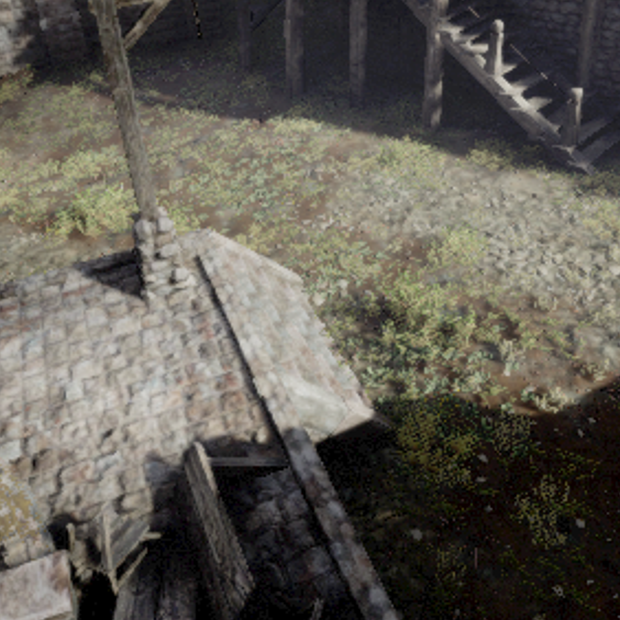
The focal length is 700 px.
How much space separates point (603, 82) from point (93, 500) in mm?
14357

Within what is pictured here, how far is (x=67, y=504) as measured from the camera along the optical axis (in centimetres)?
842

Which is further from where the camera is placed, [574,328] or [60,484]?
[574,328]

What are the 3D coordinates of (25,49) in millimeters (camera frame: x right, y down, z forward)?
(-9844, -8920, 22100)

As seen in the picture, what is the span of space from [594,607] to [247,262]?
6.80m

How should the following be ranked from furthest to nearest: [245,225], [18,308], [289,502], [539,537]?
[245,225], [18,308], [539,537], [289,502]

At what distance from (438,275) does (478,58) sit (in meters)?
5.85

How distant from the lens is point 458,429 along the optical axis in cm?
1085

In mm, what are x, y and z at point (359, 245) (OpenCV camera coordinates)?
(932, -1379, 14299)

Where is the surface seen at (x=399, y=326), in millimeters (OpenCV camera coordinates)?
(1380, 160, 12010)

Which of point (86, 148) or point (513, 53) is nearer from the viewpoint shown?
point (513, 53)

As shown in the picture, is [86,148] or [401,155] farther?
[86,148]

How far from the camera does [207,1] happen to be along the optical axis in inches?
910

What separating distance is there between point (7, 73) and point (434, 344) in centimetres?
1825

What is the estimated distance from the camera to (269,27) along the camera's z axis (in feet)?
76.9

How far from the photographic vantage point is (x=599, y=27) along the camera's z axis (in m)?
15.7

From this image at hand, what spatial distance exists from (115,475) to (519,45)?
1375 centimetres

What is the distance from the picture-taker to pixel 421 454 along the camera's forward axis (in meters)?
10.5

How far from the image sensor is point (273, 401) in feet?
30.5

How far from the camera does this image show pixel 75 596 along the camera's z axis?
24.8 ft

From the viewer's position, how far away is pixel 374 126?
1824 centimetres

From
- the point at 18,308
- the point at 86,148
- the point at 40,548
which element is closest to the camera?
the point at 40,548

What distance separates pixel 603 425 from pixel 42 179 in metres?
14.4
